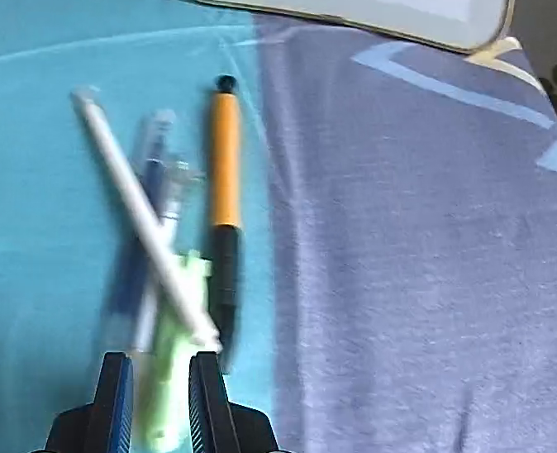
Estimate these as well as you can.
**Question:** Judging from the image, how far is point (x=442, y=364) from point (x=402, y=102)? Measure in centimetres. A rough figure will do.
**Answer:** About 12 cm.

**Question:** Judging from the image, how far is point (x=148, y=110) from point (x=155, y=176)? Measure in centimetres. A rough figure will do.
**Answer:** About 5 cm.

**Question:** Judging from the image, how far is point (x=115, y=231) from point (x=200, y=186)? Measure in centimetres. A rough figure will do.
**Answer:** About 4 cm.

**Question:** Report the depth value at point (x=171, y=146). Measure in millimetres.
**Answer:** About 212 mm.

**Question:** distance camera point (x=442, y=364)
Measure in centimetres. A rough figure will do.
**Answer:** About 16 cm.

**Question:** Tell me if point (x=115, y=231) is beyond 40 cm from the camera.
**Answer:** Nope.

